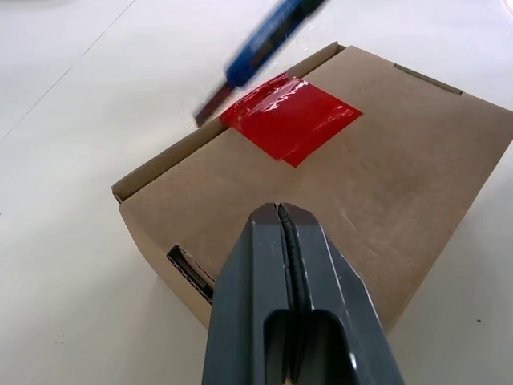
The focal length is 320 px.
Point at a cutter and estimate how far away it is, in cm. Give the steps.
Position in the image: (260, 44)
Edge pixels: (243, 44), (264, 64)
Size in pixels = √((264 - 243)² + (64 - 44)²) = 29 px
True size ≈ 1.2 cm
Depth = focal length × true size / size in pixels = 320 × 1.2 / 29 = 13.2 cm
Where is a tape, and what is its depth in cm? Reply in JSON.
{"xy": [290, 116], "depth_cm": 14.0}
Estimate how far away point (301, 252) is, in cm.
6.6
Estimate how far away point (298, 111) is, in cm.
14.2
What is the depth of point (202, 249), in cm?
10.0
